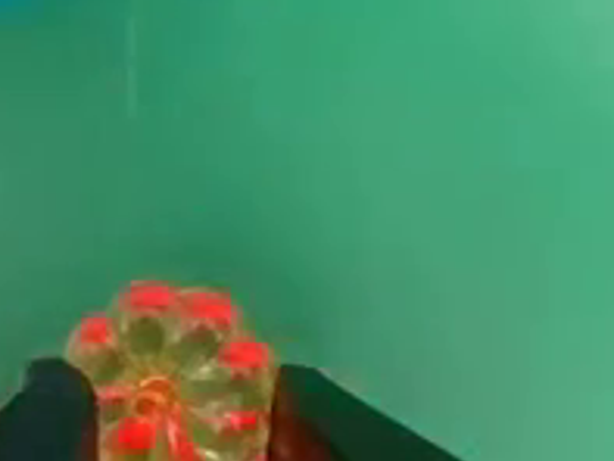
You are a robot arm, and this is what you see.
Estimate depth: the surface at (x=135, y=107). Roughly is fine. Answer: About 231 mm
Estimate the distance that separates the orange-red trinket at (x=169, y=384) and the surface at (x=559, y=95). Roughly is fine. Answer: About 146 mm
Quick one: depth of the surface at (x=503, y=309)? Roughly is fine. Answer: About 250 mm
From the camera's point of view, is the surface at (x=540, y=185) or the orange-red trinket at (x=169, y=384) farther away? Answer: The surface at (x=540, y=185)
